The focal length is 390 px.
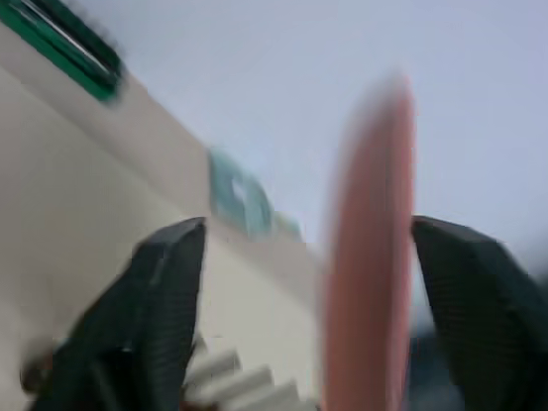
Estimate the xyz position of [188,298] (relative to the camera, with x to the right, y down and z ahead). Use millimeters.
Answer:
(-19, 20, 87)

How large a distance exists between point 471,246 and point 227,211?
0.539 m

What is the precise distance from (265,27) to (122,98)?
0.223 meters

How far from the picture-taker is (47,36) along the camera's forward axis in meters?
0.420

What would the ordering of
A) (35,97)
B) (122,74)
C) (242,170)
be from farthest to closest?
(242,170), (122,74), (35,97)

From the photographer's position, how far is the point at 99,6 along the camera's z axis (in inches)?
20.12

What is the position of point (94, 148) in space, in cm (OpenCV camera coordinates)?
(-19.1, -6.1, 41.4)

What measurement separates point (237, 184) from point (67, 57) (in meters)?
0.325

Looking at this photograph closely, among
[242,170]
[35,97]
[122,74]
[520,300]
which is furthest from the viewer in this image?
[242,170]

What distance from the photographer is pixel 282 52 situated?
1.907 ft

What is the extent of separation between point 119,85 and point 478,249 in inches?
20.78

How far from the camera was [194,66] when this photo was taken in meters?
0.582

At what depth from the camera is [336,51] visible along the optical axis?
0.587 meters

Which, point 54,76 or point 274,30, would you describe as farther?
point 274,30

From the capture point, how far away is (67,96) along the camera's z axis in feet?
1.379

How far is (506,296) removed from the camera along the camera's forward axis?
6.6 cm

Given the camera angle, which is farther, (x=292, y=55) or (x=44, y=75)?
(x=292, y=55)

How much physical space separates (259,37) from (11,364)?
492 mm

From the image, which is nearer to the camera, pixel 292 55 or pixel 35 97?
pixel 35 97

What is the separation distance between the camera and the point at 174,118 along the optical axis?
2.084 ft

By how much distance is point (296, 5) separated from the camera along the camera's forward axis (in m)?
0.536

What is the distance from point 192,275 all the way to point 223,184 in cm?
55.1

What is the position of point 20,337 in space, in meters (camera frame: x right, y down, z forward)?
(-0.159, 0.083, 0.244)
